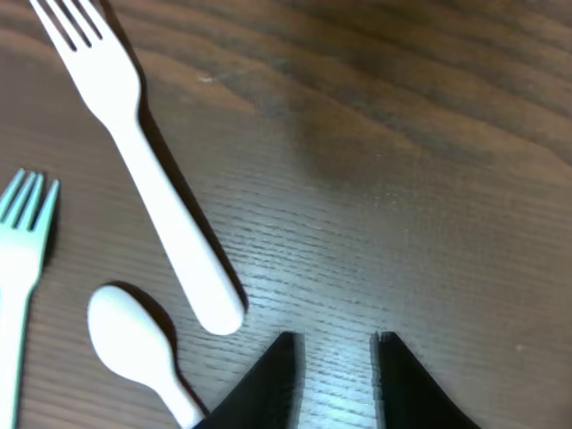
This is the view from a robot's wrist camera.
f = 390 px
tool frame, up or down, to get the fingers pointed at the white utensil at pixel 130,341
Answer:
Down
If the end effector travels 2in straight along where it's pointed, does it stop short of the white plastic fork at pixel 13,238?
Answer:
Yep
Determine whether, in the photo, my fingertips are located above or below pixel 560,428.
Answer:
Above
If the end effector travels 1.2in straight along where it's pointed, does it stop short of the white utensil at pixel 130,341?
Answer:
Yep
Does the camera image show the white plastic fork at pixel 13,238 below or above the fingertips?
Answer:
Above
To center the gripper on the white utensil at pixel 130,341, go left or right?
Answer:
Left
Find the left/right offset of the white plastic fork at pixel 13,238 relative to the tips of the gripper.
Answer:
14.4cm to the left
